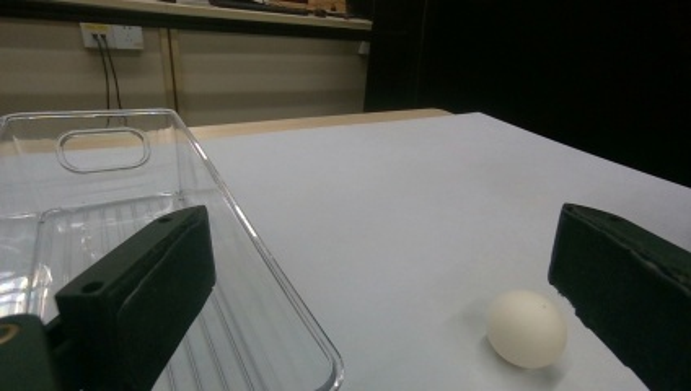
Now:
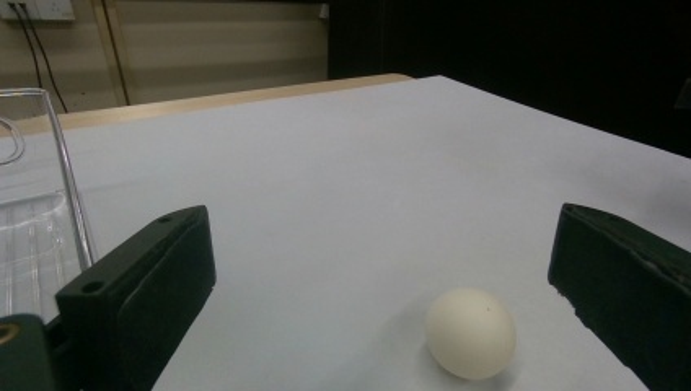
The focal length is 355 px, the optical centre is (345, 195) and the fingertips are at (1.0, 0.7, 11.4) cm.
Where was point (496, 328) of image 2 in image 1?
[551, 322]
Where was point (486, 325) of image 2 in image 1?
[543, 318]
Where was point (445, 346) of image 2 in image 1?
[506, 336]
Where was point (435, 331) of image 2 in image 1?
[497, 325]
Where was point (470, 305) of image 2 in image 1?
[528, 303]
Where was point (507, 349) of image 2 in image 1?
[560, 340]
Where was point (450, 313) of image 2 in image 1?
[511, 309]
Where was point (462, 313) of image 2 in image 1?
[522, 309]
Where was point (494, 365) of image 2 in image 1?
[549, 355]
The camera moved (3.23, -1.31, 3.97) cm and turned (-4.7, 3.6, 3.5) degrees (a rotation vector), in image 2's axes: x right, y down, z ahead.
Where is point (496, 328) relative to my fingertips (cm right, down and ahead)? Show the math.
In image 1: (551, 322)
Lens distortion: small
Without the rotation = (551, 322) rotated by (4.7, -3.6, -3.5) degrees = (524, 275)
Shift in y = 275 − 328 = -53 px
Pixels from centre = 275 − 195 = 80 px
Depth = (focal length × move down − pixels from centre × move ahead) ÷ shift = (355 × (-1.31) − 80 × 3.97) ÷ (-53) = (-465.05 − 317.6) ÷ (-53) = -782.65 ÷ (-53) = 14.8 cm
Right of the camera = (x − centre x) × depth ÷ focal length = (496 − 345) × 14.8 ÷ 355 = 6.3 cm
Down from the camera = (y − centre y) × depth ÷ focal length = (328 − 195) × 14.8 ÷ 355 = 5.5 cm
Offset = (right, down, depth) − fingertips = (6.3, 5.5, 14.8) − (1.0, 0.7, 11.4) = (5.3, 4.8, 3.4) cm
If I closed now, would that point be between the fingertips? no
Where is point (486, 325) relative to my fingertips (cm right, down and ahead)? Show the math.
In image 1: (543, 318)
Lens distortion: small
Without the rotation = (543, 318) rotated by (4.7, -3.6, -3.5) degrees = (516, 272)
Shift in y = 272 − 325 = -53 px
Pixels from centre = 272 − 195 = 77 px
Depth = (focal length × move down − pixels from centre × move ahead) ÷ shift = (355 × (-1.31) − 77 × 3.97) ÷ (-53) = (-465.05 − 305.69) ÷ (-53) = -770.74 ÷ (-53) = 14.5 cm
Right of the camera = (x − centre x) × depth ÷ focal length = (486 − 345) × 14.5 ÷ 355 = 5.8 cm
Down from the camera = (y − centre y) × depth ÷ focal length = (325 − 195) × 14.5 ÷ 355 = 5.3 cm
Offset = (right, down, depth) − fingertips = (5.8, 5.3, 14.5) − (1.0, 0.7, 11.4) = (4.8, 4.6, 3.1) cm
If I closed now, would that point be between the fingertips? no
